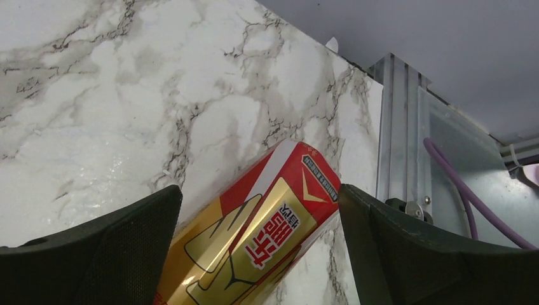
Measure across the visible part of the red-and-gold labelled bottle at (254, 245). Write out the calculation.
True span: about 6.0 cm
Opposite edges: (209, 204), (284, 273)
Span in the image = sqrt((284 - 209)^2 + (273 - 204)^2) = 102 px
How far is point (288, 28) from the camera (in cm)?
31.2
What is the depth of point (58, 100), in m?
0.181
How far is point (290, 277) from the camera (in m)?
0.222
